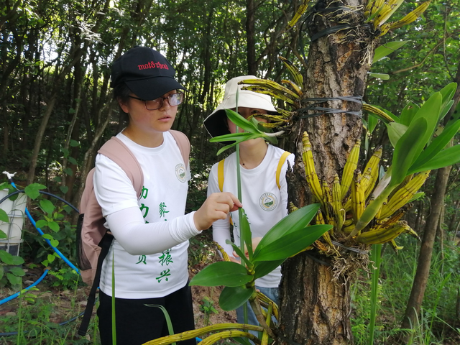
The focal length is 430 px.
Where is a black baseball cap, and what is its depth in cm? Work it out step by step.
Pixel: (144, 73)
Edges: (113, 63), (185, 88)
Size in pixels = sqrt((185 - 113)^2 + (88 - 63)^2) = 76 px
Real size ≈ 25.1 cm
Depth = focal length * real size / size in pixels = 430 * 25.1 / 76 = 142.0 cm
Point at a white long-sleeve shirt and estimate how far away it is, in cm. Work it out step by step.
Pixel: (145, 221)
Edges: (145, 297), (146, 148)
Size in pixels = sqrt((146 - 145)^2 + (297 - 148)^2) = 149 px
Real size ≈ 51.8 cm
Depth = focal length * real size / size in pixels = 430 * 51.8 / 149 = 149.5 cm
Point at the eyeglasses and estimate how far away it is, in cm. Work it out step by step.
Pixel: (160, 100)
Edges: (128, 96), (183, 98)
Size in pixels = sqrt((183 - 128)^2 + (98 - 96)^2) = 55 px
Real size ≈ 18.9 cm
Depth = focal length * real size / size in pixels = 430 * 18.9 / 55 = 147.8 cm
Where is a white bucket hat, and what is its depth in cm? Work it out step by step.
Pixel: (231, 103)
Edges: (205, 126), (258, 78)
Size in pixels = sqrt((258 - 205)^2 + (126 - 78)^2) = 72 px
Real size ≈ 26.9 cm
Depth = focal length * real size / size in pixels = 430 * 26.9 / 72 = 160.7 cm
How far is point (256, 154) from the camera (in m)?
1.656
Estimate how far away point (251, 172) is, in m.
1.654
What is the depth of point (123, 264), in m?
1.495
